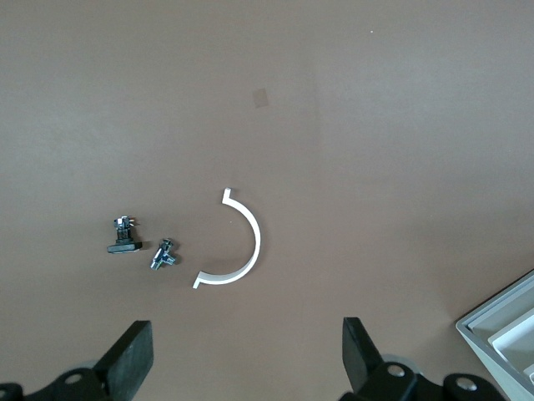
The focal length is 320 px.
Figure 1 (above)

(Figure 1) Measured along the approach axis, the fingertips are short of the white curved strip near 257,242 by 420 millimetres.
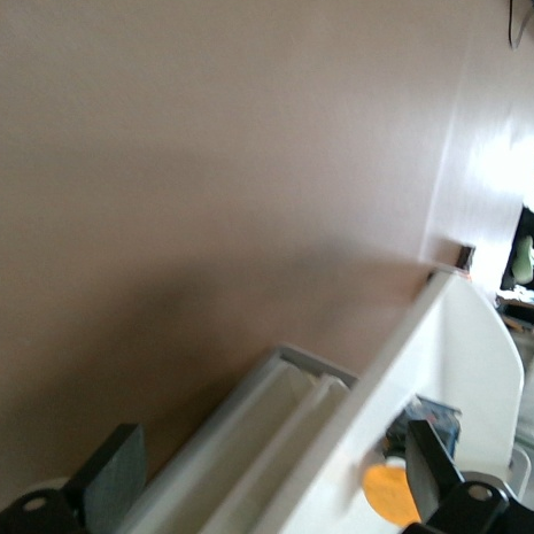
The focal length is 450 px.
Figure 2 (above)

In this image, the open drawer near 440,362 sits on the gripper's right.
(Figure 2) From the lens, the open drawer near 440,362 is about 405 millimetres away.
